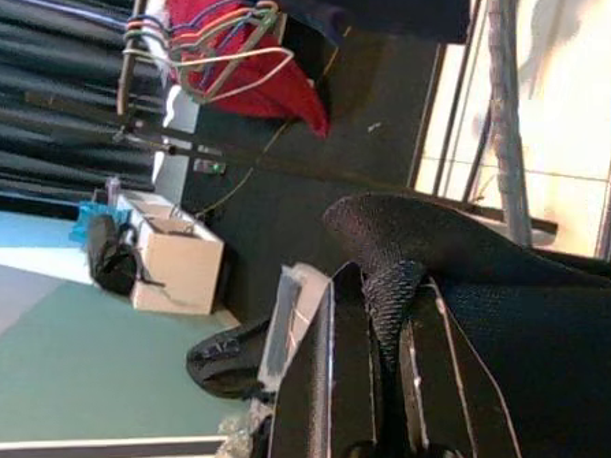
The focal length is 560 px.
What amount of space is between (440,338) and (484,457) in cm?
1.8

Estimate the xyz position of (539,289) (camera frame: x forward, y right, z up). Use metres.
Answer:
(0.110, 0.046, -0.012)

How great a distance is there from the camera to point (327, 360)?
7.8 centimetres

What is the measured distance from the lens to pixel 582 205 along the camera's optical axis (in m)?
0.960

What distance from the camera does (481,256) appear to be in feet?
0.356

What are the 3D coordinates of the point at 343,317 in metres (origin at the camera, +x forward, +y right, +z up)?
(0.085, 0.006, -0.013)

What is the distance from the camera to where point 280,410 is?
0.254ft

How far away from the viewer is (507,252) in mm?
111

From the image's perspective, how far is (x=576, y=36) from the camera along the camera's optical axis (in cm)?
103.0

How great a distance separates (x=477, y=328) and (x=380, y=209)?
0.029 meters

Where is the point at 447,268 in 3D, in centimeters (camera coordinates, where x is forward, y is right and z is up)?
(10.7, 2.7, -0.7)

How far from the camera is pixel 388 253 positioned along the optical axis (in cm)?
10.4

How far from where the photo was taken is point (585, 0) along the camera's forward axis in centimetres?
102.3

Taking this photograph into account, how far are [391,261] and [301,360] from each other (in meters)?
0.026

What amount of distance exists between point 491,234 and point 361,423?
56 mm

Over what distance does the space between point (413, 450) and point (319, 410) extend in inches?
0.49

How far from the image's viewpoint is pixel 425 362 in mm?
76
